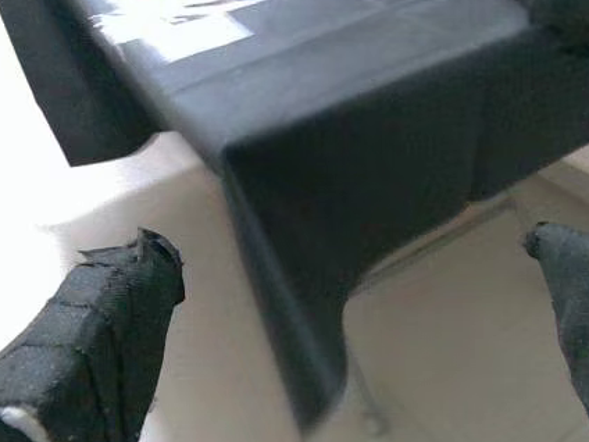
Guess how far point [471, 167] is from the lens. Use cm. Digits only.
33.2
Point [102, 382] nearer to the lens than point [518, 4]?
yes
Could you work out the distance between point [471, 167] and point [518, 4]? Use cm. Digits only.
10.4
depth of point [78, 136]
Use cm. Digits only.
98.5
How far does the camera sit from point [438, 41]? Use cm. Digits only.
31.1
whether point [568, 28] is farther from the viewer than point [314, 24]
no
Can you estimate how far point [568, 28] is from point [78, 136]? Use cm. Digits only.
86.3
